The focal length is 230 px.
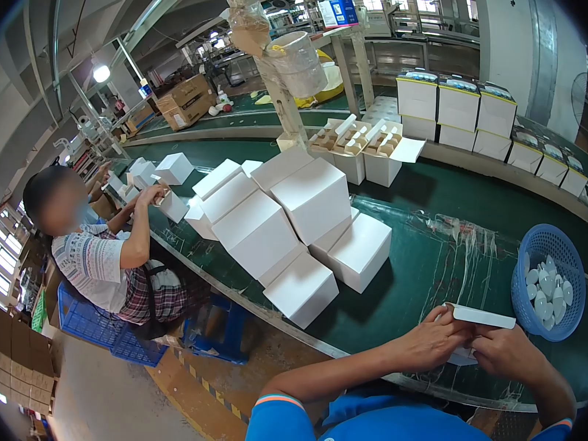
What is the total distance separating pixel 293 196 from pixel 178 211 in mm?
676

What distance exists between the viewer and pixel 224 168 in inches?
20.42

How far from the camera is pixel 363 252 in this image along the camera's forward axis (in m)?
0.408

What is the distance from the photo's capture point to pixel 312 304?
0.423 metres

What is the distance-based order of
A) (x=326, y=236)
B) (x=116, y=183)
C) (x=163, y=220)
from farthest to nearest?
(x=116, y=183)
(x=163, y=220)
(x=326, y=236)

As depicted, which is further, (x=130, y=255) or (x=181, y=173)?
(x=181, y=173)

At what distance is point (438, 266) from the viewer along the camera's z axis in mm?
445

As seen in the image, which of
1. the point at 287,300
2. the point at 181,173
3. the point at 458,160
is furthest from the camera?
the point at 181,173

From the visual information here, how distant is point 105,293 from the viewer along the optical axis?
0.509 metres

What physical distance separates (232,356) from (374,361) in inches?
43.67

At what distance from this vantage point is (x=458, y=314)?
0.747ft

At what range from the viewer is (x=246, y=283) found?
0.584 meters

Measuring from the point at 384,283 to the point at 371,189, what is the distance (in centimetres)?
30.3

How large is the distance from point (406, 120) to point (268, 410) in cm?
81.3

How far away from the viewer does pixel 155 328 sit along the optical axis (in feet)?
2.348

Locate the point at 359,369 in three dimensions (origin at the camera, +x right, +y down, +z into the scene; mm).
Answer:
(94, 211, 260)

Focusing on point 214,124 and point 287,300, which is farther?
point 214,124

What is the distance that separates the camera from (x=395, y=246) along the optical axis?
51.5 cm

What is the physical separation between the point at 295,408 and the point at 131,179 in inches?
52.12

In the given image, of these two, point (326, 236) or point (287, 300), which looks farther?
point (326, 236)

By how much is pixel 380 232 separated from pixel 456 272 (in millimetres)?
234

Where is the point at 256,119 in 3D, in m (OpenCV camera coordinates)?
(-0.223, -0.612, 1.257)

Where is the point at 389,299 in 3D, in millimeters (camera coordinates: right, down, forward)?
(211, 171, 441)
